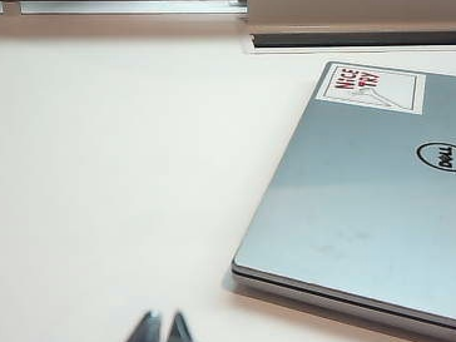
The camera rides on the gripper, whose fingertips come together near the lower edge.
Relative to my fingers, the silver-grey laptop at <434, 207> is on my right.
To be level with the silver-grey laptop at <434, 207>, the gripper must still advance 22.8 cm.
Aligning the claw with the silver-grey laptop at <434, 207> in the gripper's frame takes 14.6 cm right and 15.7 cm down.
